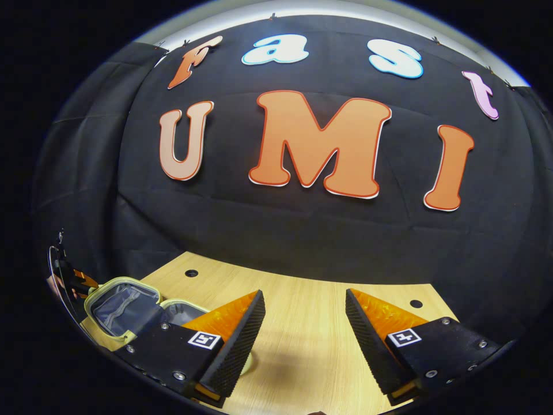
The range from the camera to the surface at (314, 199) is 50.1 centimetres.
Measured from the camera, the table seen at (299, 300) is 53.0 centimetres away.
The direct distance between the surface at (383, 126) and the surface at (438, 119) works out to 20.0 centimetres.
The surface at (159, 251) appears at a camera distance of 80.2 centimetres.
The depth of the surface at (383, 126) is 38.1 centimetres.
